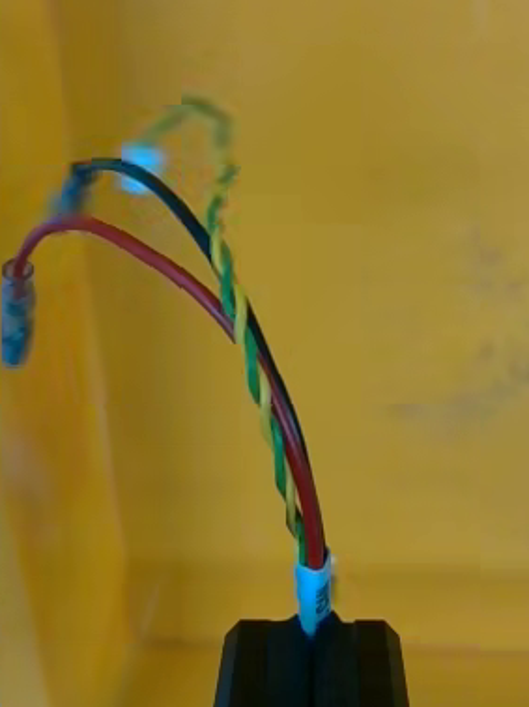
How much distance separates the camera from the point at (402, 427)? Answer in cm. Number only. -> 25.3
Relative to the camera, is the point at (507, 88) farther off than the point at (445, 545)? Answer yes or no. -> no
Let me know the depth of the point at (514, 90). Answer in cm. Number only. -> 20.0
